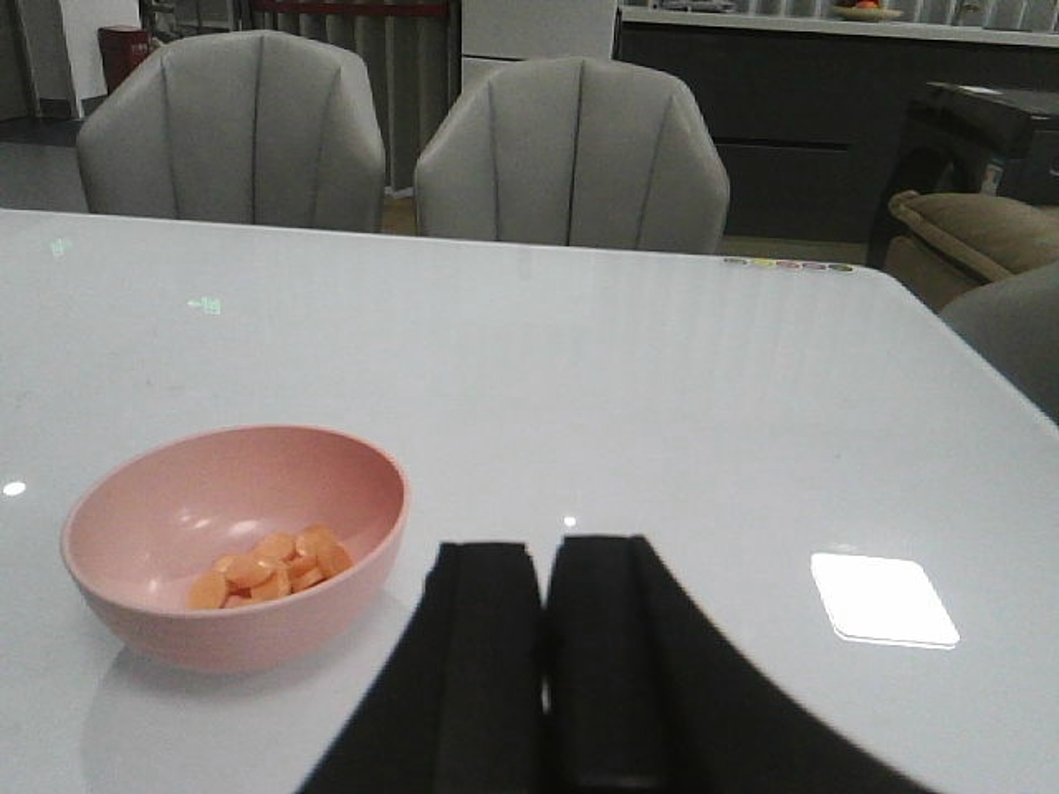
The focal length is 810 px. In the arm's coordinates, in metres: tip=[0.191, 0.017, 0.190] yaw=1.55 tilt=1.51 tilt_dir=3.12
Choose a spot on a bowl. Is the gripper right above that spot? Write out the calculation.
Bowl: at (196, 500)
Where the gripper would land: (545, 601)
Error right in the picture ≈ -0.154 m
Error up in the picture ≈ 0.223 m
Picture right, in the arm's axes = (cos(yaw), sin(yaw)) = (cos(1.55), sin(1.55)) = (0.021, 1.000)
Picture up, in the arm's axes = (-sin(yaw), cos(yaw)) = (-1.000, 0.021)
Move = error right × picture right + error up × picture up = -0.154 × (0.021, 1.000) + 0.223 × (-1.000, 0.021) = (-0.226, -0.149) m
Target = tip + move = (0.191, 0.017) + (-0.226, -0.149) = (-0.035, -0.132) m
Length of the move = √((-0.226)² + (-0.149)²) = 0.271 m
Lined up (within 0.02 m)? 0.271 ≥ 0.02, so no
